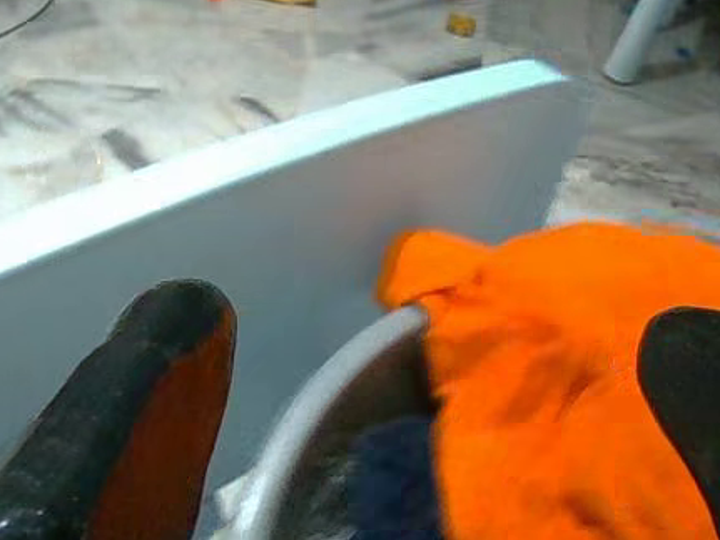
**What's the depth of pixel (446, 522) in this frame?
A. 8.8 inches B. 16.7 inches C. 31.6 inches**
A

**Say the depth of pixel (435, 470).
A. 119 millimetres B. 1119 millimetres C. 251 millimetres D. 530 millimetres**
C

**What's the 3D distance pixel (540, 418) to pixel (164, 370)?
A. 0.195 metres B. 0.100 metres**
A

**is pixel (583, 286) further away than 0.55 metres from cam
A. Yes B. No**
B

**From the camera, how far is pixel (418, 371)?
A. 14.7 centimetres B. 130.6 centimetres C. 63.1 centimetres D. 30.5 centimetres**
D

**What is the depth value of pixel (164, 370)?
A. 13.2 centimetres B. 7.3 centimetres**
B

